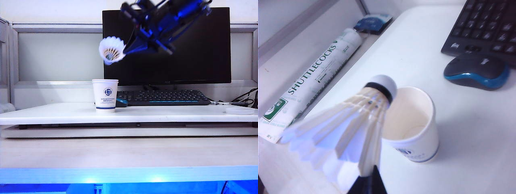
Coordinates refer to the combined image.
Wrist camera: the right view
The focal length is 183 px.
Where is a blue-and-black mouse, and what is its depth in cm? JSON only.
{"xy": [477, 72], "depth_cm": 26.7}
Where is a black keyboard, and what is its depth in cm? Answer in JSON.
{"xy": [488, 28], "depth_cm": 31.5}
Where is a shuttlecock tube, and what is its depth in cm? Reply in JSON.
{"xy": [312, 83], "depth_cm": 49.7}
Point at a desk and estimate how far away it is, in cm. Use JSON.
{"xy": [468, 133], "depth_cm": 25.1}
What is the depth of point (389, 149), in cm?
28.4
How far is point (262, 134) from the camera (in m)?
0.43
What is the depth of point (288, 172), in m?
0.39
